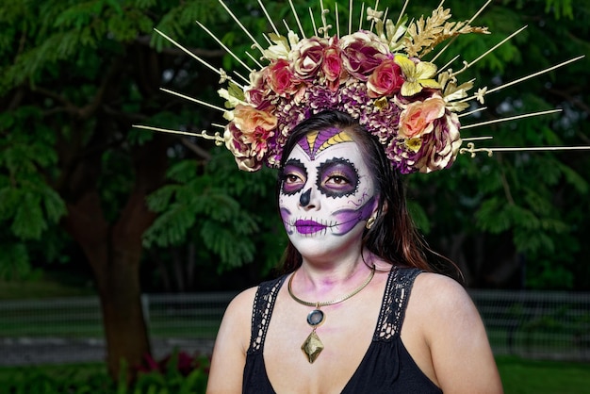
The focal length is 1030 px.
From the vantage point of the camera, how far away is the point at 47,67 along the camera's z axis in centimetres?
741

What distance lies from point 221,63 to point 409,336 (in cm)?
495

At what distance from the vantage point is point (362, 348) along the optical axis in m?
3.20

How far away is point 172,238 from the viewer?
22.7 ft

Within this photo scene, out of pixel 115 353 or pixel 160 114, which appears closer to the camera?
pixel 160 114

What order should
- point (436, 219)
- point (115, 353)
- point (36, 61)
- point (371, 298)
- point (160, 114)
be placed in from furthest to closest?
point (436, 219) > point (115, 353) > point (160, 114) > point (36, 61) > point (371, 298)

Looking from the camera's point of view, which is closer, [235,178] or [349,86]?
[349,86]

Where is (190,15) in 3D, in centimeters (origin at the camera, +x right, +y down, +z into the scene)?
(-62, -108, 612)

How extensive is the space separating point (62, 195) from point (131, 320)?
4.22 feet

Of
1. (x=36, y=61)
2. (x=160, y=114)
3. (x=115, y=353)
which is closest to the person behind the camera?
(x=36, y=61)

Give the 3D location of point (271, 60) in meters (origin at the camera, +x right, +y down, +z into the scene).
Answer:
(-0.08, -0.46, 3.48)

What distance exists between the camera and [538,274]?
16.9m

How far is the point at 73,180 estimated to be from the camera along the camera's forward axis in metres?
9.11

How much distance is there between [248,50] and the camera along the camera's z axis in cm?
617

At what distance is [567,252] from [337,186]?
11.2 metres

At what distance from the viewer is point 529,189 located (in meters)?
8.12

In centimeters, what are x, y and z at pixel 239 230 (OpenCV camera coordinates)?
(-37, 23, 697)

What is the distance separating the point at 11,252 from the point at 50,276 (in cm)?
1482

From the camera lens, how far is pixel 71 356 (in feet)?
45.2

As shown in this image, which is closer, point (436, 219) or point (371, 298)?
point (371, 298)

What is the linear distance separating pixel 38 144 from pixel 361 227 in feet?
15.4

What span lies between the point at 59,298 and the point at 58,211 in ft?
45.8

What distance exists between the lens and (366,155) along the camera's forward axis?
11.0 ft
